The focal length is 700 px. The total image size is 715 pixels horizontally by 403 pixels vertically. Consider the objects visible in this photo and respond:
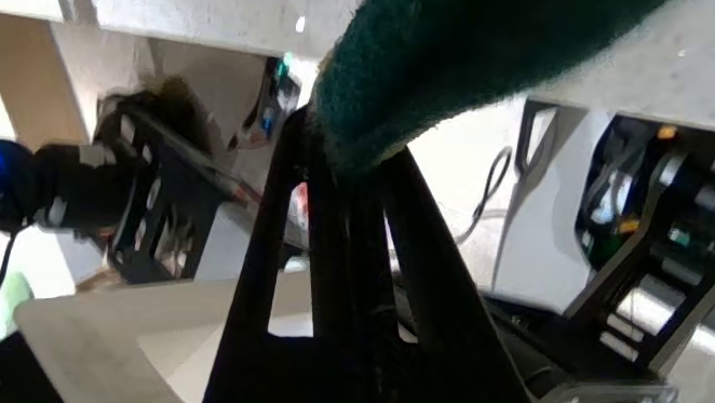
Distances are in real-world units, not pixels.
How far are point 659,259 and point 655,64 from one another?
31.89 inches

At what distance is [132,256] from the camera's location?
668 millimetres

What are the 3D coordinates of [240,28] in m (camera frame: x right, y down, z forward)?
(-0.070, -0.102, 0.402)

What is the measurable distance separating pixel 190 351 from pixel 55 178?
0.306 m

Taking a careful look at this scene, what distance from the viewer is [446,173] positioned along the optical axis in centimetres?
129.2

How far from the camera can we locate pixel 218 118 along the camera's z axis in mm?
2329

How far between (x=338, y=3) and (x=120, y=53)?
109.14 inches

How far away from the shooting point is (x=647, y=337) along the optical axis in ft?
2.891

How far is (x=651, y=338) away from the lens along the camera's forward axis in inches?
34.57

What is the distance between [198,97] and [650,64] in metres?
2.320

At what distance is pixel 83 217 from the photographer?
2.032 feet

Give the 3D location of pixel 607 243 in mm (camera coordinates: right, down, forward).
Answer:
(363, 59, 1085)

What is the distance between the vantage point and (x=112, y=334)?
0.343 metres

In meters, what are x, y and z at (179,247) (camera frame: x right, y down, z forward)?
(-0.163, 0.042, 0.625)

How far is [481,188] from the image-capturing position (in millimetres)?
1231

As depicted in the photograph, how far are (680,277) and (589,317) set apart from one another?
0.129 metres

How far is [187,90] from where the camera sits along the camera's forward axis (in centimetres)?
248.0

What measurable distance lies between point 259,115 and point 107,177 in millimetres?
1483
